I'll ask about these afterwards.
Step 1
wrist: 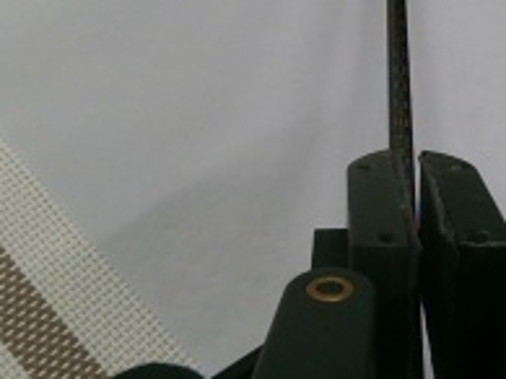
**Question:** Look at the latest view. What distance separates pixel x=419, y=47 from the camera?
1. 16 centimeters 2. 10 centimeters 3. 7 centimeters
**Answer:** 1

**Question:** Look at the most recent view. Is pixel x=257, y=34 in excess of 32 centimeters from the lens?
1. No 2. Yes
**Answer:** 1

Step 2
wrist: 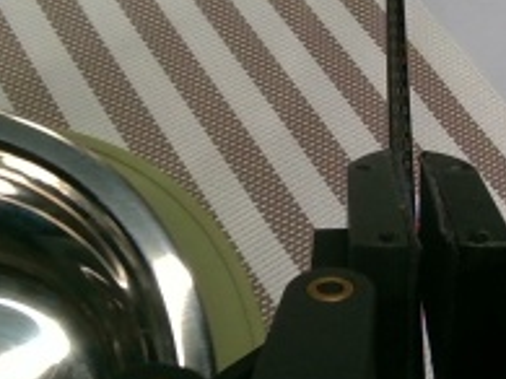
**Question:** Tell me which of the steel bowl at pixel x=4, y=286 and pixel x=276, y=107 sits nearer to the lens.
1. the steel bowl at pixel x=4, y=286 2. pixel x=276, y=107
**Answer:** 1

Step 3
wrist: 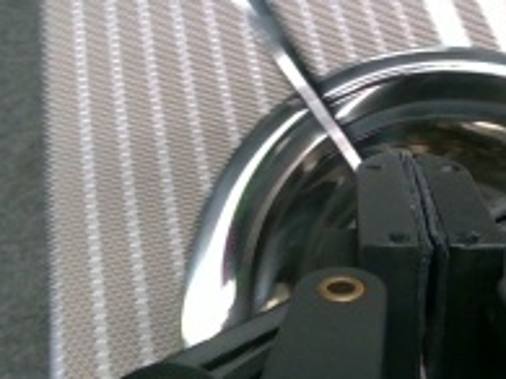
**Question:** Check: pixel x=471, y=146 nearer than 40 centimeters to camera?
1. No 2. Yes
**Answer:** 2

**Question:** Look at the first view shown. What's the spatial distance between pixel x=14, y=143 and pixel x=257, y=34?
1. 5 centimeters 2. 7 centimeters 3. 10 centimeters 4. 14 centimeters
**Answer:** 2

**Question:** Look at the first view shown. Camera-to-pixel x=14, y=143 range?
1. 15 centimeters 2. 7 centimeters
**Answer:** 1

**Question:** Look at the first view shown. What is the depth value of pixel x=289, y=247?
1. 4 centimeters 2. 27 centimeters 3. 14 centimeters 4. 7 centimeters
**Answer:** 3

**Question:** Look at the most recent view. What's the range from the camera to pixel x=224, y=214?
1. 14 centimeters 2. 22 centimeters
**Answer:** 1

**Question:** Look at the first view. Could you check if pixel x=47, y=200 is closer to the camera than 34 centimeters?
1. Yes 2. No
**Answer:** 1

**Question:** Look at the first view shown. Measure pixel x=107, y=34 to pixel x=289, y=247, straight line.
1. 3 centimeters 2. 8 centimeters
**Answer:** 2

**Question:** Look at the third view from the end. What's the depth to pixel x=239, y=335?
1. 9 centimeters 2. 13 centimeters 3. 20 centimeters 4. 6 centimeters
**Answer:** 2

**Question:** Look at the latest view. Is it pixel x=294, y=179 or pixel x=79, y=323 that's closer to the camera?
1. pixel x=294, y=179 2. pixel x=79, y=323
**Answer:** 1

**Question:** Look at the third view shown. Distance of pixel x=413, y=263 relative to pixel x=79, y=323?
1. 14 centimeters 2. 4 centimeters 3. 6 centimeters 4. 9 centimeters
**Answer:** 1

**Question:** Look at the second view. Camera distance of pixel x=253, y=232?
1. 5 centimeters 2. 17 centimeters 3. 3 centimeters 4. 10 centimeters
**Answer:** 2

